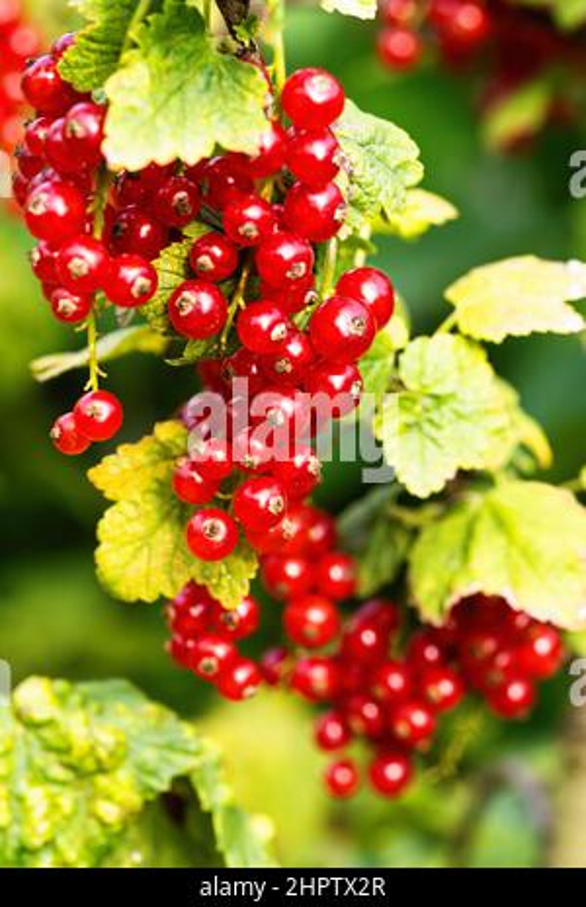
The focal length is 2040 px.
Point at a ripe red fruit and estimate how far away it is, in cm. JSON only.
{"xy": [342, 329], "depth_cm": 29.2}
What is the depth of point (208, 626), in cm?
34.5
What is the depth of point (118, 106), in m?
0.28
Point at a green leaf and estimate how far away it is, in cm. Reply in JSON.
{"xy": [157, 528], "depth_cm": 32.6}
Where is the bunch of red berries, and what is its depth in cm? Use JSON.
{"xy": [415, 683], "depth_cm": 38.0}
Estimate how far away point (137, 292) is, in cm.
28.8
